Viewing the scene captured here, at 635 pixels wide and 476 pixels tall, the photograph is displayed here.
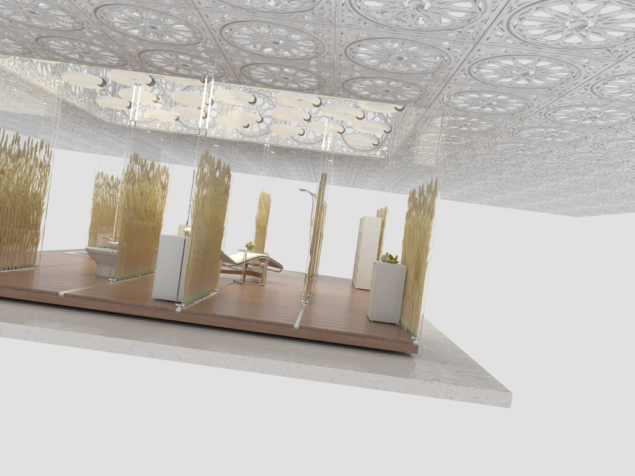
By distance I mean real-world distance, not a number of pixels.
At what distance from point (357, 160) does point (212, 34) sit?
7.45m

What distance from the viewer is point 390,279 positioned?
263 inches

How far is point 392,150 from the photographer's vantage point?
37.7 feet

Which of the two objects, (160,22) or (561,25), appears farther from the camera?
(160,22)

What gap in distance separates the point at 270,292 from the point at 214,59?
3.54 metres

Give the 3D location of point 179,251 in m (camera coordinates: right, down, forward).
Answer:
(-1.54, 0.16, 6.13)

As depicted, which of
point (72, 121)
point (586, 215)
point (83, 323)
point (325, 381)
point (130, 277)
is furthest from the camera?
point (586, 215)

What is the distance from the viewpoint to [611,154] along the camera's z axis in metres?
8.48

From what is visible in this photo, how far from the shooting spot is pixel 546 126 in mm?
7300

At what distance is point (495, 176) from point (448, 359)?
7448 millimetres

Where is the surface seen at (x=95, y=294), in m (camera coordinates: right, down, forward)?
(-2.40, 0.61, 5.95)

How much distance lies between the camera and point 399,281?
669cm

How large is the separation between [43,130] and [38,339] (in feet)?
11.7

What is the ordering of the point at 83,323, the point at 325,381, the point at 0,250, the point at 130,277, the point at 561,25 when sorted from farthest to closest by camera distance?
the point at 130,277
the point at 0,250
the point at 83,323
the point at 325,381
the point at 561,25

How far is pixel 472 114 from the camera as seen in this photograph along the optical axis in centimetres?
722

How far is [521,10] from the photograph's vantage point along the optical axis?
4039 mm

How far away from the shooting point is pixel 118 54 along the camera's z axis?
21.6 ft

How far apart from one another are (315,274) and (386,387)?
7.19 metres

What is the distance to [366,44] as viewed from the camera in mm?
5174

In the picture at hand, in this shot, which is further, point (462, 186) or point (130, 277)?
point (462, 186)

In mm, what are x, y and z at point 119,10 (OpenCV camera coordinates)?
(-1847, -2125, 5143)

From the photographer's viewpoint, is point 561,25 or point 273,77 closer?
point 561,25

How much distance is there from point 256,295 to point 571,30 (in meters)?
5.08
